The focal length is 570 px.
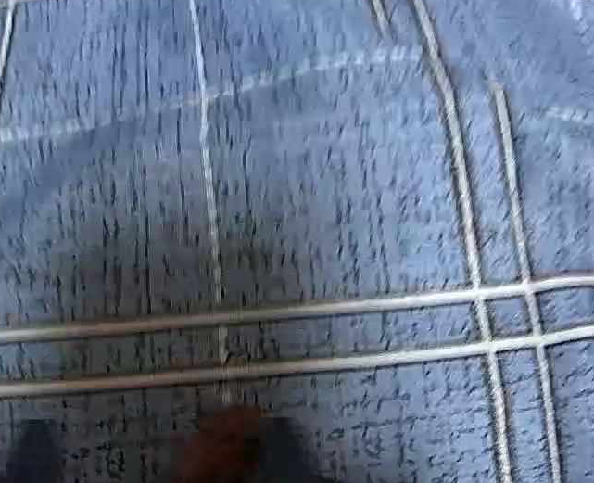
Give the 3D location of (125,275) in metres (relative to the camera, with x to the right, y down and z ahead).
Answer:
(-0.044, 0.009, 0.144)

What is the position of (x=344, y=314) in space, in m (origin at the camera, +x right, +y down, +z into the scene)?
(0.012, 0.018, 0.144)

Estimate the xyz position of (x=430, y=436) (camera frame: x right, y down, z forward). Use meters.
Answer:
(0.034, 0.046, 0.132)

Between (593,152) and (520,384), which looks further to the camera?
(593,152)

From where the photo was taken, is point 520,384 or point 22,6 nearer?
point 520,384

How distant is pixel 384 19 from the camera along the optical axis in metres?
0.186

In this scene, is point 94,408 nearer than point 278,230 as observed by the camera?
Yes

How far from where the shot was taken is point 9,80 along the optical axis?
17.1 cm

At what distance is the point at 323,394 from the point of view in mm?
135

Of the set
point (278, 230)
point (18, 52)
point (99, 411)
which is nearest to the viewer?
point (99, 411)

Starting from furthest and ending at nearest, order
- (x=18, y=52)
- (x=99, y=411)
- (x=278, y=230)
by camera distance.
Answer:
(x=18, y=52)
(x=278, y=230)
(x=99, y=411)

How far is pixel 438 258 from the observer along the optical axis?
0.493 ft

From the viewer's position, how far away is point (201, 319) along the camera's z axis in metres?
0.141

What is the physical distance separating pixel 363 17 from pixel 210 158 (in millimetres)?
78

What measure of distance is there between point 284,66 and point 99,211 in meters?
0.072

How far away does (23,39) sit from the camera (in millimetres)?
179

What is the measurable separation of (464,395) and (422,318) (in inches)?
0.89

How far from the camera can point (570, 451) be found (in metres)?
0.131

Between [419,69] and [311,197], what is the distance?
6.0cm

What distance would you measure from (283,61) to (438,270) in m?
0.078

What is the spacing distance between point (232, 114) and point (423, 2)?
88 mm

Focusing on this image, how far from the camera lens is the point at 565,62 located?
0.611ft

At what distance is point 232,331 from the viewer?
0.140 metres
